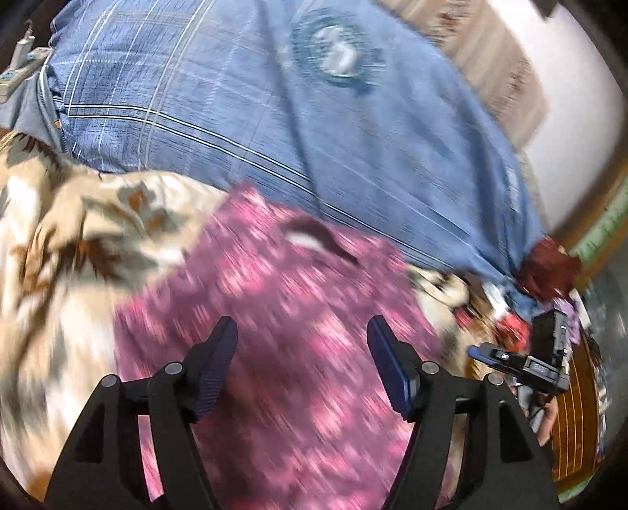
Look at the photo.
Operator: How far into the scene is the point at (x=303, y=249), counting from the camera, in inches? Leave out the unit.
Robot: 13.1
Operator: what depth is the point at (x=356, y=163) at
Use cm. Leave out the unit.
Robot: 37.9
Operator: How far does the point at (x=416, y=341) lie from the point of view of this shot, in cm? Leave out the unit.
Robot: 35.2
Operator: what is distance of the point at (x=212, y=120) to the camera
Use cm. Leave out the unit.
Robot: 29.5
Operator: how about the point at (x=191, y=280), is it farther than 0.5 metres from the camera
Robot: No
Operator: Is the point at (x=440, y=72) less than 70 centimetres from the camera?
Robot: Yes
